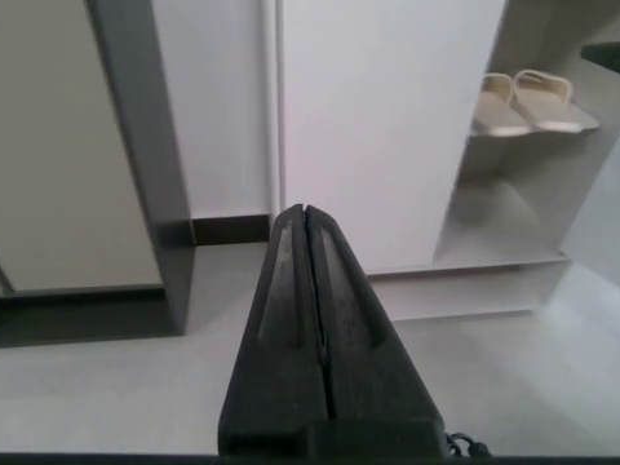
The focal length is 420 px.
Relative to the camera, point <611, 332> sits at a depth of 75 centimetres.
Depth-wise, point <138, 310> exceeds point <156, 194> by 12 centimetres.
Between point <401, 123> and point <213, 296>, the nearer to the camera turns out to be point <401, 123>.
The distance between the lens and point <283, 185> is 54 centimetres.
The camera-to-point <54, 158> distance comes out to 46 centimetres.
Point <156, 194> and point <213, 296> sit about 26 centimetres from each other.
